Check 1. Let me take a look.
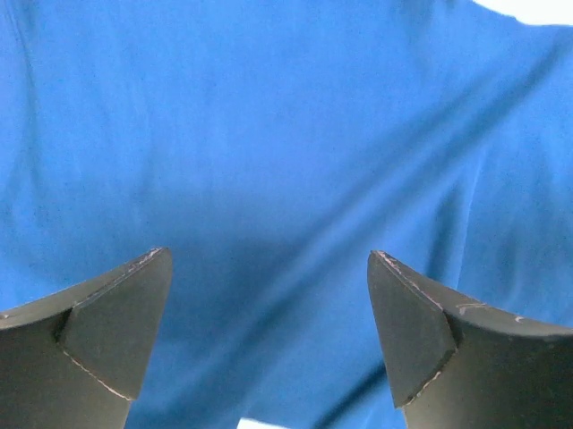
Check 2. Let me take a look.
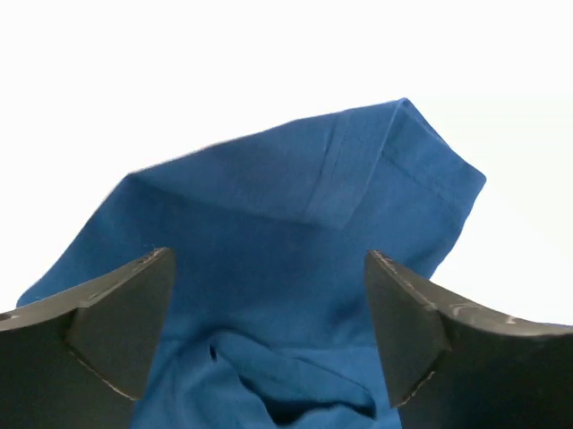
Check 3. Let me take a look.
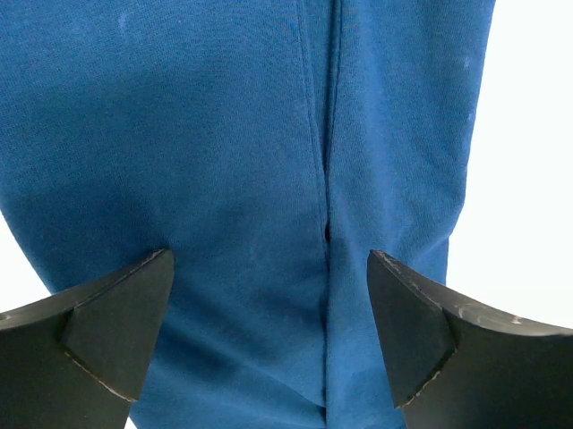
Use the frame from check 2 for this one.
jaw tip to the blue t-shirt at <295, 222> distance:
3.9 centimeters
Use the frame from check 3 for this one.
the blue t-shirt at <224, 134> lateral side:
left
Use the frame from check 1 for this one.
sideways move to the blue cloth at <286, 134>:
right 0.9 centimeters
